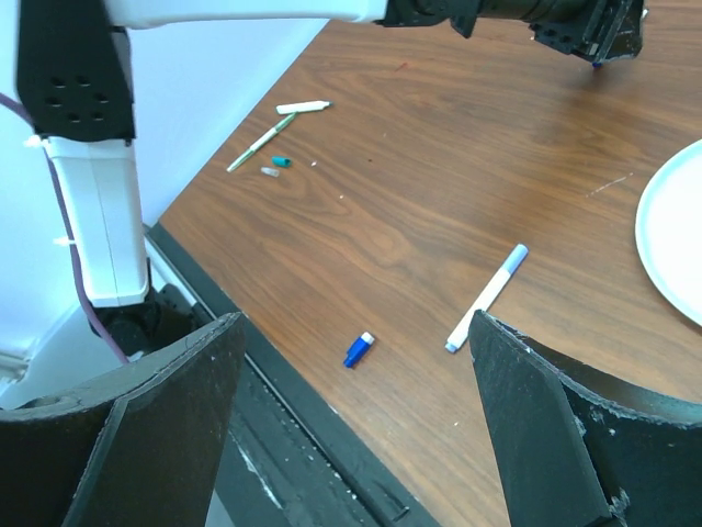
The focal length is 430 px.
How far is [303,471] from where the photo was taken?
1.368ft

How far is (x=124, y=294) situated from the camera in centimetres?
43.2

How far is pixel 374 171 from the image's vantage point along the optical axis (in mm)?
552

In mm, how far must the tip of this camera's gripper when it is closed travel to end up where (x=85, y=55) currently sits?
244

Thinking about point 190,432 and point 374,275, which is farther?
point 374,275

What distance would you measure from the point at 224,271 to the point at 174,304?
3.23 inches

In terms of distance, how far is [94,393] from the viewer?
8.0 centimetres

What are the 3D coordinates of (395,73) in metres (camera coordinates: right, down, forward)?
(0.051, -0.285, 0.620)

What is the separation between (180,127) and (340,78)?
282 mm

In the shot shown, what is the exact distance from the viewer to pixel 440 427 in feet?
1.25

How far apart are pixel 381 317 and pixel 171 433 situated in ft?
1.21

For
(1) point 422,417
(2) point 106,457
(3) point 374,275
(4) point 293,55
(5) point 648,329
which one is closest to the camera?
(2) point 106,457

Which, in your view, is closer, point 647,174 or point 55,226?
point 647,174

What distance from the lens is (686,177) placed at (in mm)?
369

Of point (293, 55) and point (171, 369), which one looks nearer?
point (171, 369)

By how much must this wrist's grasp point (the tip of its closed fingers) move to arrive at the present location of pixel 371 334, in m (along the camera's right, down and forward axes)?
(0.013, 0.049, 0.302)

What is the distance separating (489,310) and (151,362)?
35.3cm

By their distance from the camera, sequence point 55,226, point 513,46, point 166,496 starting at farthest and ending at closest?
point 55,226 → point 513,46 → point 166,496

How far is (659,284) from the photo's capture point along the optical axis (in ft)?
1.11

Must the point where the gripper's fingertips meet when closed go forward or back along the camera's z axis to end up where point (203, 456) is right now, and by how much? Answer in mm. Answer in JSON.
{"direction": "back", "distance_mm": 40}

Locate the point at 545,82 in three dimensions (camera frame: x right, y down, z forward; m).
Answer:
(0.214, -0.216, 0.493)

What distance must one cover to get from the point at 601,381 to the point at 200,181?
2.414ft

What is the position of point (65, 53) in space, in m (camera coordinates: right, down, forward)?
(-0.174, -0.128, 0.252)

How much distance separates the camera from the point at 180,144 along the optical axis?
0.73 meters

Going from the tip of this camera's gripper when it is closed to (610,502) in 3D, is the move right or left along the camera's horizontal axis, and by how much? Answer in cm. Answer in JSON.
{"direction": "right", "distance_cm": 4.1}

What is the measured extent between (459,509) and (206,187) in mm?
595

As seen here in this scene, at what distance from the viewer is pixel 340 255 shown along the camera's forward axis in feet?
1.70
